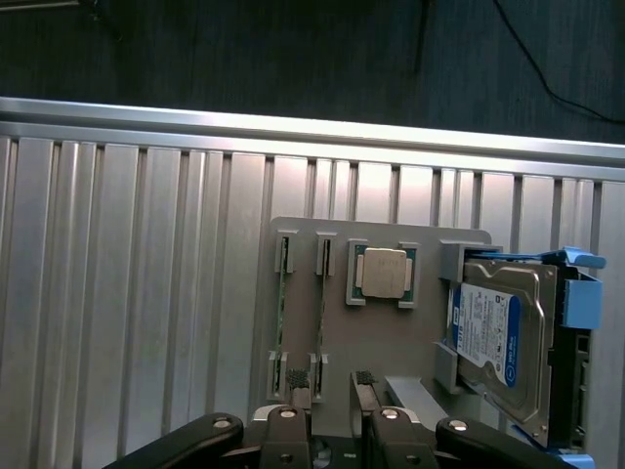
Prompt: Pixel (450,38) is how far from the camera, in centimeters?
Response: The camera is 126 cm from pixel (450,38).

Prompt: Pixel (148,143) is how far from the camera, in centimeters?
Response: The camera is 36 cm from pixel (148,143).

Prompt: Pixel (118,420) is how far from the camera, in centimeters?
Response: The camera is 35 cm from pixel (118,420).

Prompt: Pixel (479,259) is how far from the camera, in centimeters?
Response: The camera is 30 cm from pixel (479,259).

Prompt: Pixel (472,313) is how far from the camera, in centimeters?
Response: The camera is 30 cm from pixel (472,313).

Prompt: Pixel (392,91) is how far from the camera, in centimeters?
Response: The camera is 124 cm from pixel (392,91).

